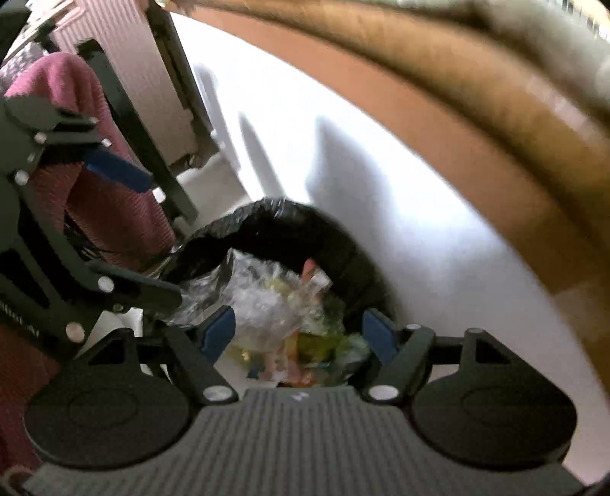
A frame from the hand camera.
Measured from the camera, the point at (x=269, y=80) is 29.5 cm away.
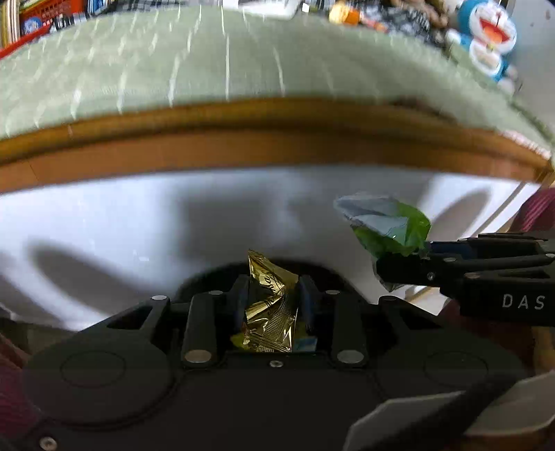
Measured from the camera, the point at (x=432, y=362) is 5.1 cm away.
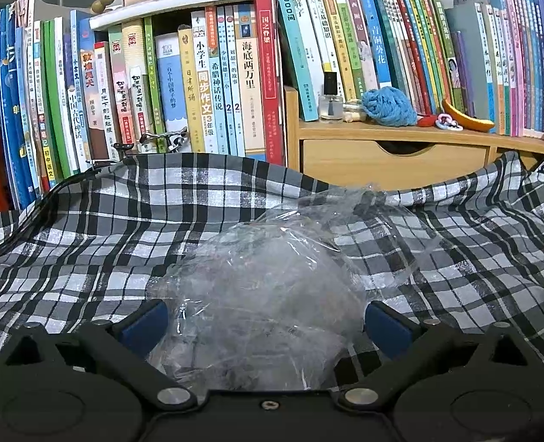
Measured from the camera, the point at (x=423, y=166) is 32.1 cm away.
